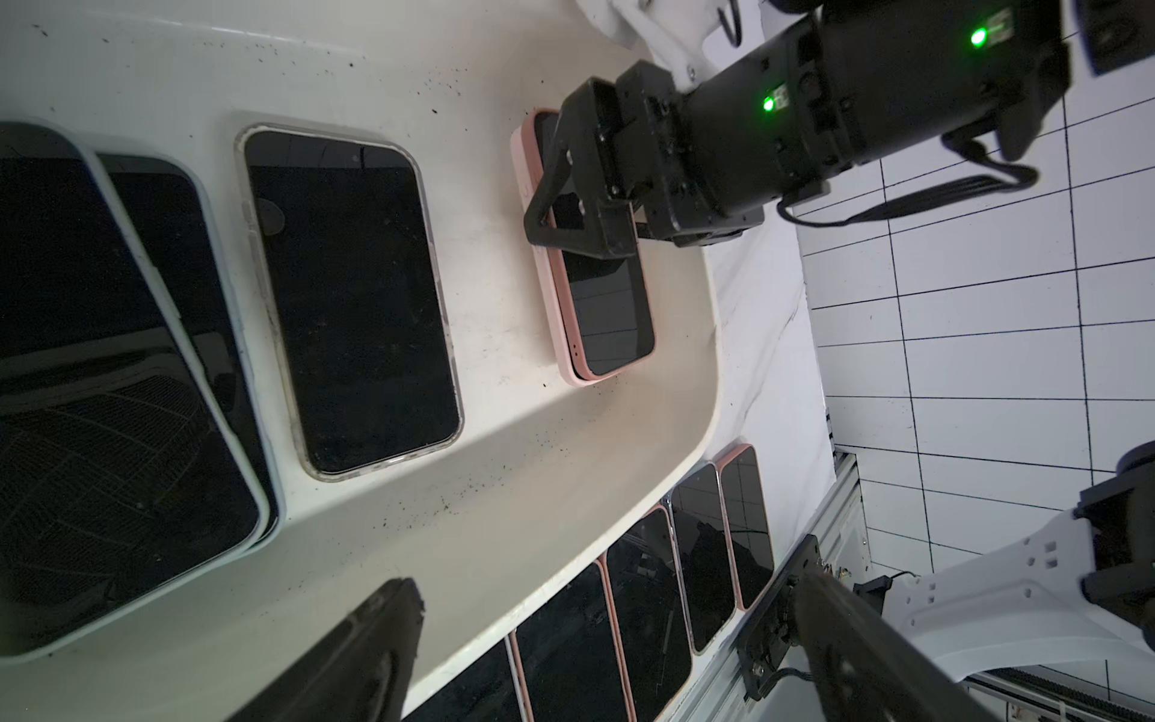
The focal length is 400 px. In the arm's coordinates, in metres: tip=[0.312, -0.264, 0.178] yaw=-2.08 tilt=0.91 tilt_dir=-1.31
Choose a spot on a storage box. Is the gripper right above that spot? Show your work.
Storage box: at (500, 493)
Where the gripper would land: (387, 492)
Error right in the picture ≈ 0.066 m
Error up in the picture ≈ -0.009 m
Picture right, in the arm's axes = (cos(yaw), sin(yaw)) = (cos(-2.08), sin(-2.08)) = (-0.487, -0.873)
Picture up, in the arm's axes = (-sin(yaw), cos(yaw)) = (0.873, -0.487)
Move = error right × picture right + error up × picture up = 0.066 × (-0.487, -0.873) + (-0.009) × (0.873, -0.487) = (-0.040, -0.053) m
Goal = tip + move = (0.312, -0.264) + (-0.040, -0.053) = (0.272, -0.317) m
Distance to move = √((-0.040)² + (-0.053)²) = 0.066 m
Lined up (within 0.02 m)? 0.066 ≥ 0.02, so no
